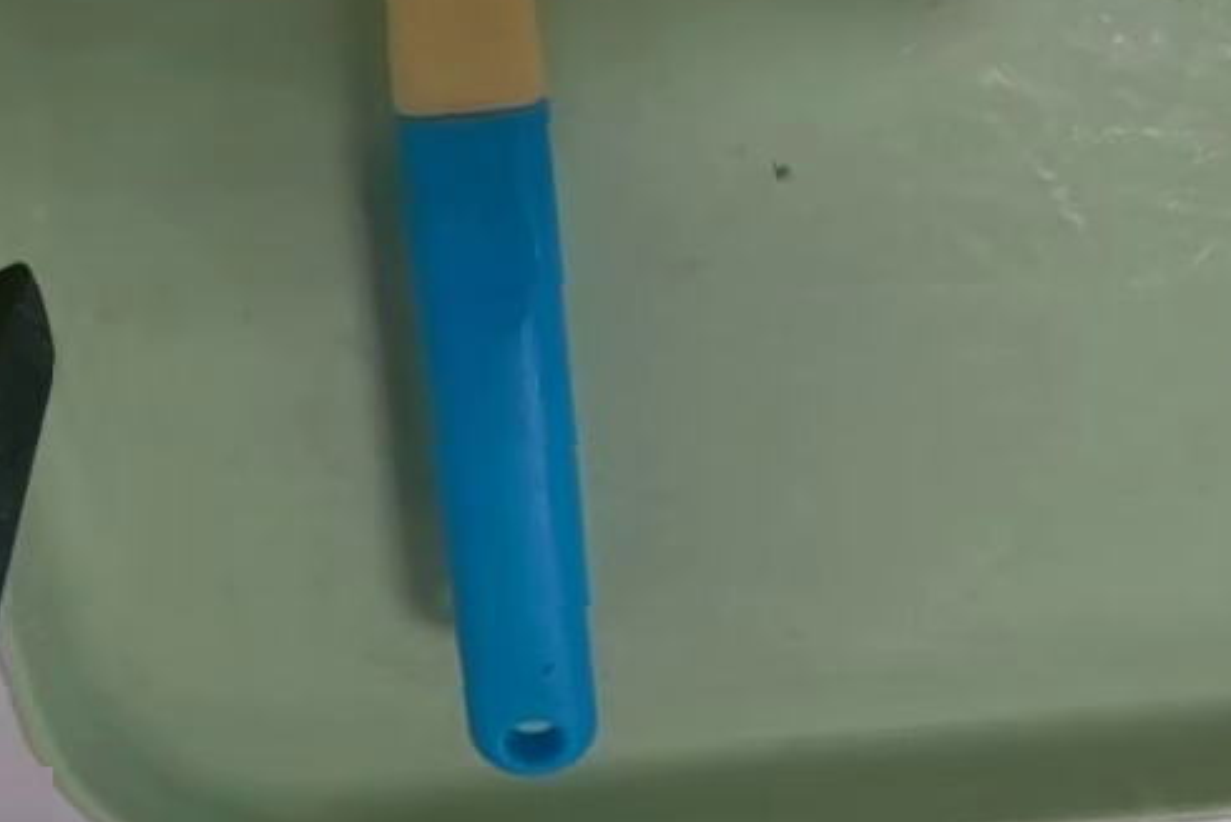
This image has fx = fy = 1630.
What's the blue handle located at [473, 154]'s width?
Measured across, the blue handle located at [473, 154] comes to 0.5 in.
